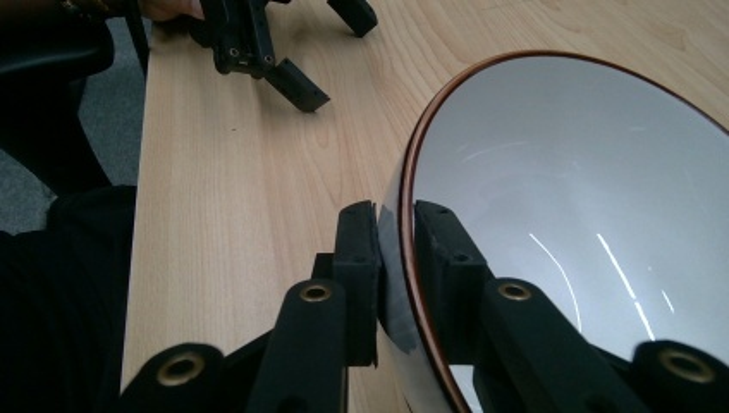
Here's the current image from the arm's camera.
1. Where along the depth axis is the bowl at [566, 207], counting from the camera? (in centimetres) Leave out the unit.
16.9
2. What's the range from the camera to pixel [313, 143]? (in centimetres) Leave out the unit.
25.6
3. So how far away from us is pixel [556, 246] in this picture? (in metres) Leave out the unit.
0.172
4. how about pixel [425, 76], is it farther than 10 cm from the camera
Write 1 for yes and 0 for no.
1
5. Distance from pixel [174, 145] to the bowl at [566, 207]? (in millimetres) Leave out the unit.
247
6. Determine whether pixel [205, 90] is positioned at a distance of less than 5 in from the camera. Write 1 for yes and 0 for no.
0
